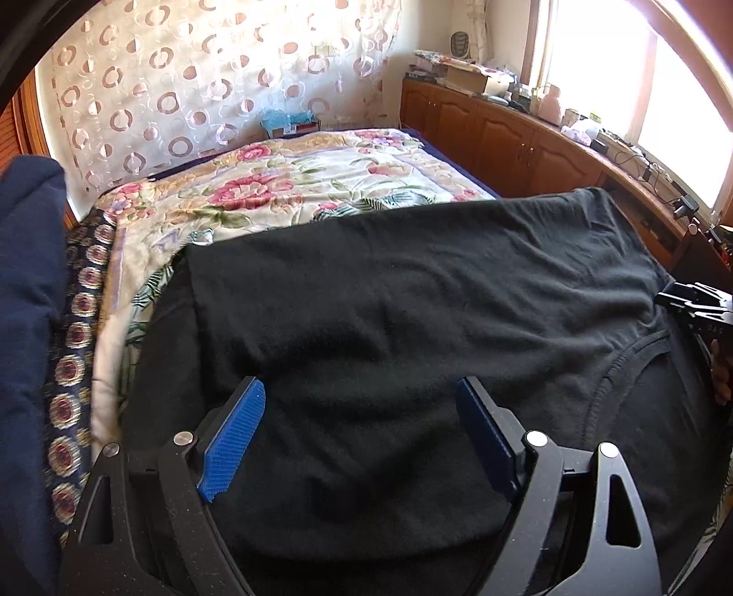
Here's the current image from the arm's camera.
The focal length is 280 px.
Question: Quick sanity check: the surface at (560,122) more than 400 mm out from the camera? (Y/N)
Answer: Y

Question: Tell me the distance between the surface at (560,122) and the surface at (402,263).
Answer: 1485 mm

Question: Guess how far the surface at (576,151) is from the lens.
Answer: 752 mm

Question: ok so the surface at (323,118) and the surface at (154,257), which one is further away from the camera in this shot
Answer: the surface at (323,118)

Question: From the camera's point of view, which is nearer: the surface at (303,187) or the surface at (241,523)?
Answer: the surface at (241,523)

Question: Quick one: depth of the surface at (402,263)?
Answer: 168 mm

